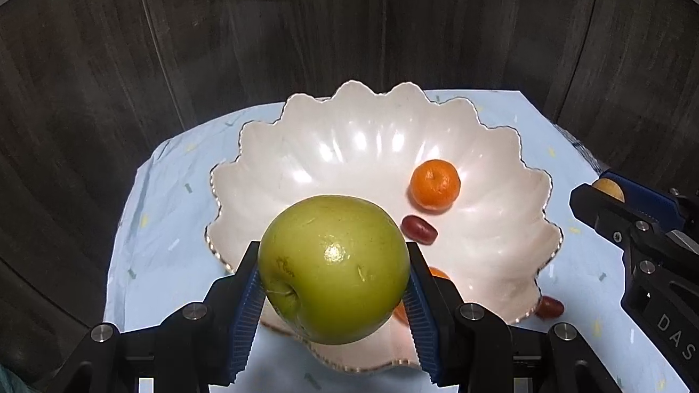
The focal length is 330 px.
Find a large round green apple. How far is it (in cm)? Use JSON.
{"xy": [334, 268], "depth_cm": 8.0}
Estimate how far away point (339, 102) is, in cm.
34.0
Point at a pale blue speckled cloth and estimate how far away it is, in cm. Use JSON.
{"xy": [166, 209], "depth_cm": 30.7}
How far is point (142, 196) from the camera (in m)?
0.32
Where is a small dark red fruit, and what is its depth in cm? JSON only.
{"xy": [418, 228], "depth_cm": 26.7}
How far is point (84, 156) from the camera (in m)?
0.35
